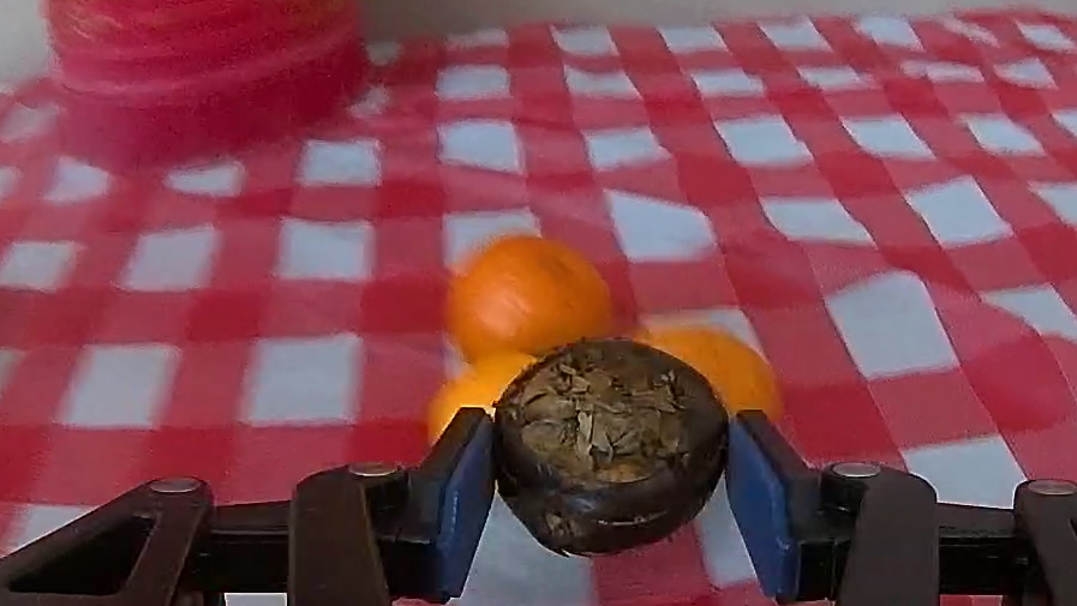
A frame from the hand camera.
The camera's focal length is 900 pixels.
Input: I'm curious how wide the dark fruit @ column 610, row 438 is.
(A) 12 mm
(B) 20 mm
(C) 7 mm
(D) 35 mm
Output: D
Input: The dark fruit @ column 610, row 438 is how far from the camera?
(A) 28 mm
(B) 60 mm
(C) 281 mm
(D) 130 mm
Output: D
